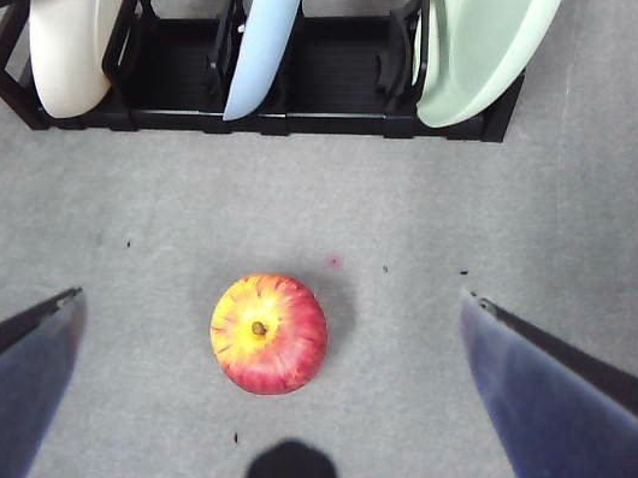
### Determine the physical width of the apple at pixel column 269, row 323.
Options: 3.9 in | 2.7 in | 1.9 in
2.7 in

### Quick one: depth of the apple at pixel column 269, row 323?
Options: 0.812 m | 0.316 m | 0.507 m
0.316 m

